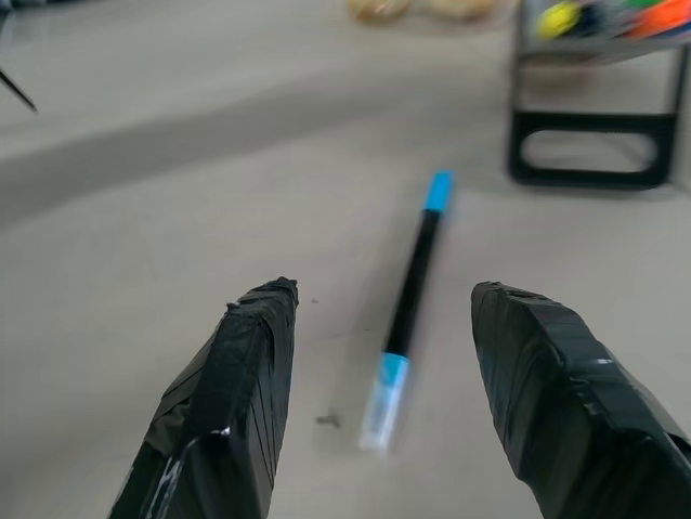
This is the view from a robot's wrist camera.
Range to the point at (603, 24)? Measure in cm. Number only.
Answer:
18.3
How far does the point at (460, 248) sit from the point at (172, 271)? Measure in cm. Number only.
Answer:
13.1
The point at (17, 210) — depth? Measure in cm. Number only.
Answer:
23.5
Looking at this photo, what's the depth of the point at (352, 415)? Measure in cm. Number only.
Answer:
14.4
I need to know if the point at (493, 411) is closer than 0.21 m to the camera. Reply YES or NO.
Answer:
YES
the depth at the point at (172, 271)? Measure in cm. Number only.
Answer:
19.5
